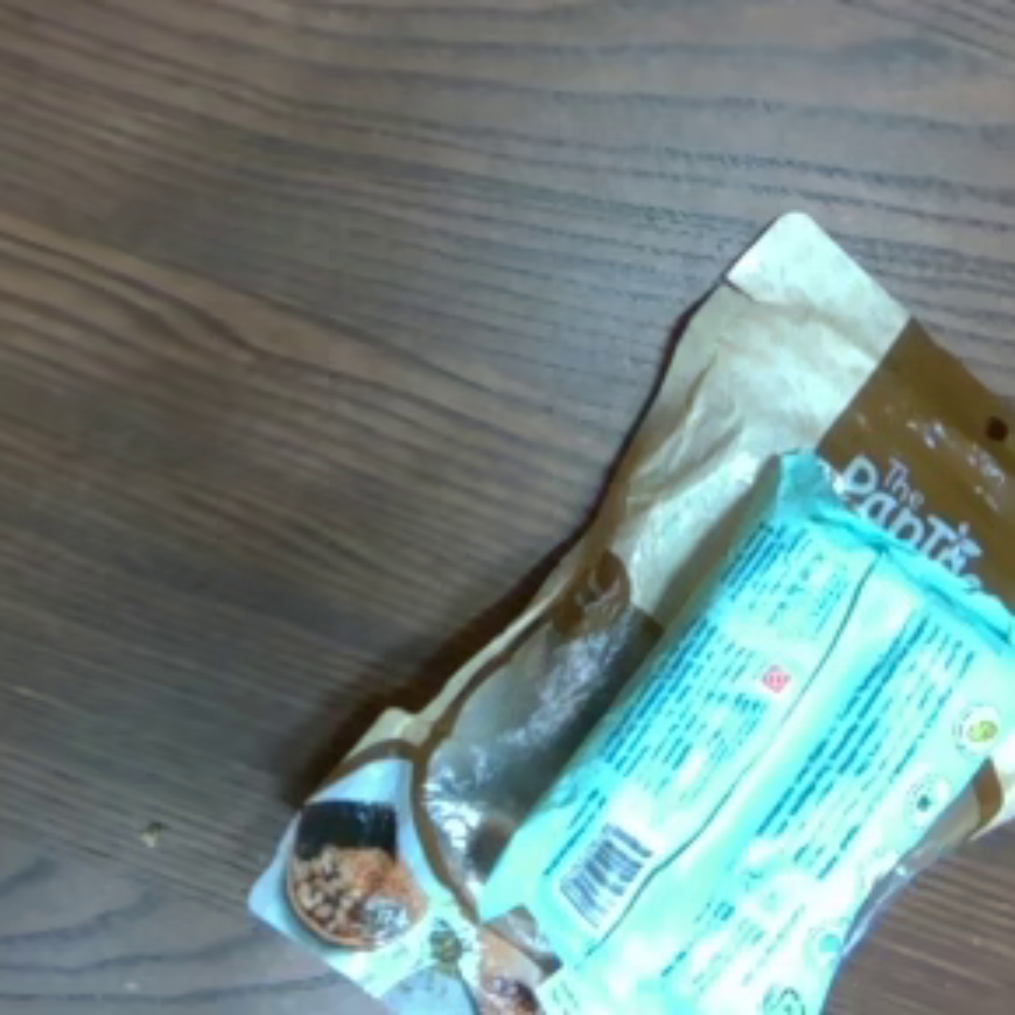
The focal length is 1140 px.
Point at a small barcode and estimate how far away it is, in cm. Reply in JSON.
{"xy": [600, 880], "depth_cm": 25.6}
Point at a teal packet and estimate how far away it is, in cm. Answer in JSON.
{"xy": [803, 729], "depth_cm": 25.2}
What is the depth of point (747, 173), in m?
0.298
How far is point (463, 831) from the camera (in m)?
0.278
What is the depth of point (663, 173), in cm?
29.8
